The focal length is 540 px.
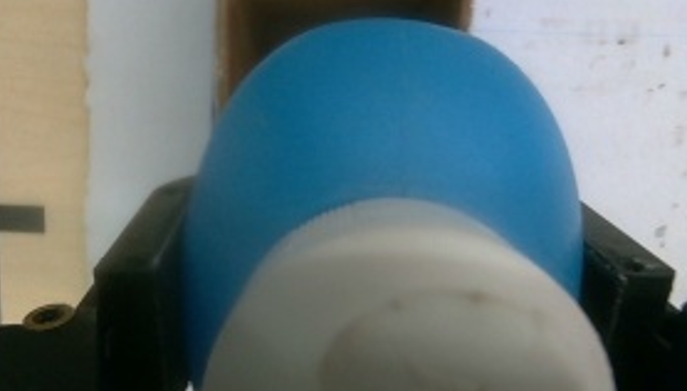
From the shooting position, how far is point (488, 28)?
37.7 centimetres

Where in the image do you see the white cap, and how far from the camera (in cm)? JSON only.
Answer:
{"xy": [408, 355], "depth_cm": 5.3}

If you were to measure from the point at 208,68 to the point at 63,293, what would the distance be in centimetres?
21.2

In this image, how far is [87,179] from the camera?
0.387 m

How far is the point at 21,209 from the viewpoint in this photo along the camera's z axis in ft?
1.297

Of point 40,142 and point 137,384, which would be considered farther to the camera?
point 40,142

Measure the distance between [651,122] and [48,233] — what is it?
0.451 m

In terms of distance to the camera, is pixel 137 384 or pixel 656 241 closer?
pixel 137 384

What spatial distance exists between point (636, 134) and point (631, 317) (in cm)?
35.7

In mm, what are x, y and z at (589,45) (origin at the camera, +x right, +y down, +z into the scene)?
(168, -103, 382)

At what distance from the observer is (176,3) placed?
0.369 meters

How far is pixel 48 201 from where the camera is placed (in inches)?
15.58

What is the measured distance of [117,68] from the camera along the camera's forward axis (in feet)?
1.226

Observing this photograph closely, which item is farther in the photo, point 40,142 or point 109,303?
point 40,142

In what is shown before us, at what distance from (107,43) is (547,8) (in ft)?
1.012

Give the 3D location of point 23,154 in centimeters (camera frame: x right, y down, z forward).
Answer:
(-24.4, -3.1, 39.0)

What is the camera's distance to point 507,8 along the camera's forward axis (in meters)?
0.376

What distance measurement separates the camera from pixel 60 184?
0.394 metres
